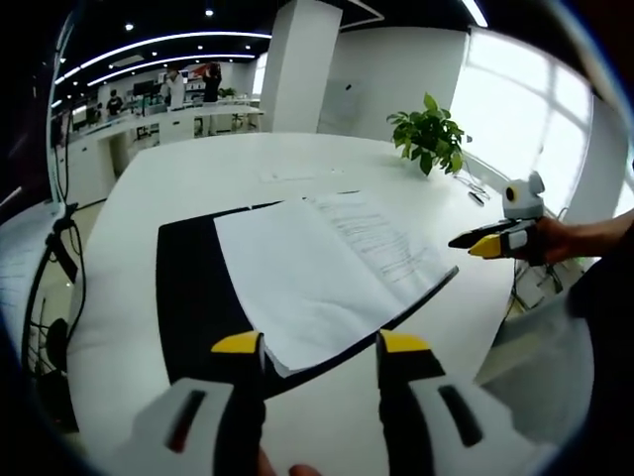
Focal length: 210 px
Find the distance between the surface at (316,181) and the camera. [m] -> ~0.544 meters.
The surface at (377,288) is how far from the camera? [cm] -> ~27.9 centimeters.
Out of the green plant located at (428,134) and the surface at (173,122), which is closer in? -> The green plant located at (428,134).
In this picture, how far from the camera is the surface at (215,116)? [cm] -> ~369.1 centimeters.
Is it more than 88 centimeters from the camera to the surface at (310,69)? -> Yep.
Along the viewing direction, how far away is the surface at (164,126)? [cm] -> ~146.1 centimeters.
